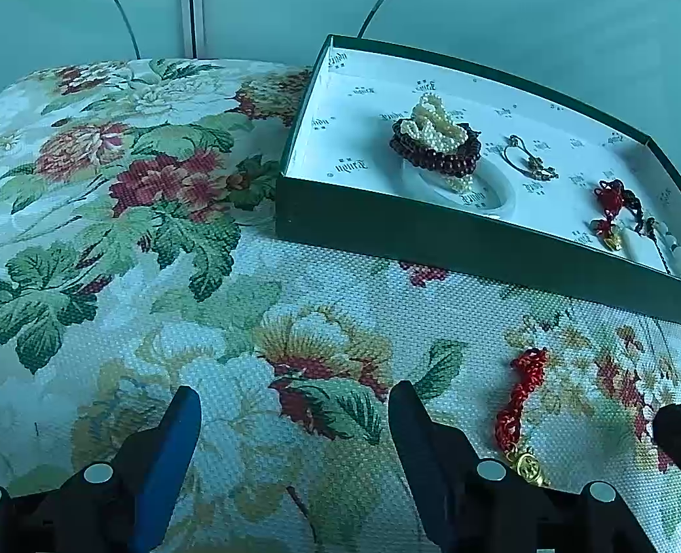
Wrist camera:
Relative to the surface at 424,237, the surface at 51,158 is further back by 0.036 metres.
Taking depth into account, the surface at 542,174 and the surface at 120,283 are 0.270 metres apart.
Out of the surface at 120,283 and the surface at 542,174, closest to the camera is the surface at 120,283.
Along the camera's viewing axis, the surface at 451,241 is 0.169 metres out.
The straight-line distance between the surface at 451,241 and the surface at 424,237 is 0.012 metres.
